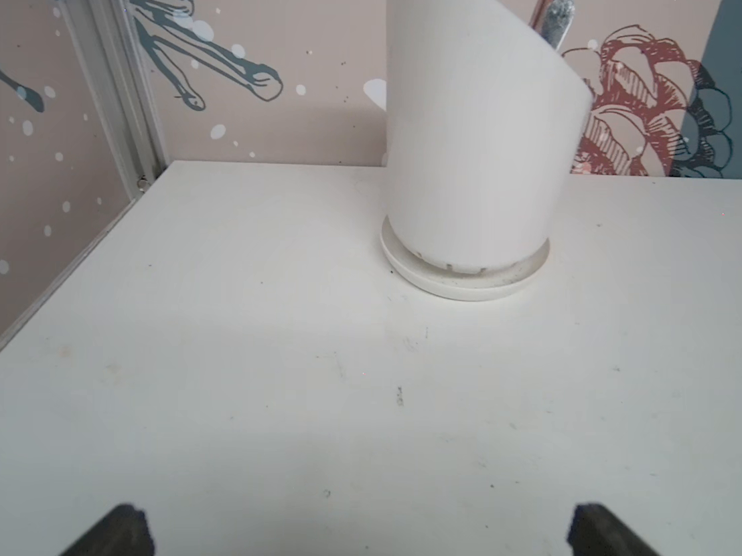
Query: am i left of the white cup
Answer yes or no.
Result: yes
Query: How far ahead, along the approach direction, is the white cup from the gripper fingers? Use cm. Number only.
Result: 15.4
Query: In the wrist camera image, does the gripper need to move up or down to point straight at the white cup?
Result: up
